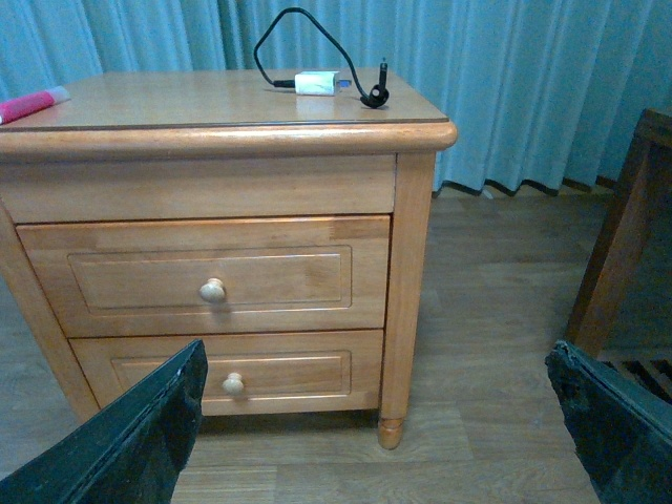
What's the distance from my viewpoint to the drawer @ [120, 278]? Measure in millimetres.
443
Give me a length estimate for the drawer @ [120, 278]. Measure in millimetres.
370
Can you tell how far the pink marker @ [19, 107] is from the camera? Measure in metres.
0.391
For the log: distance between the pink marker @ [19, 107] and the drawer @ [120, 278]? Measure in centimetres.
18.6
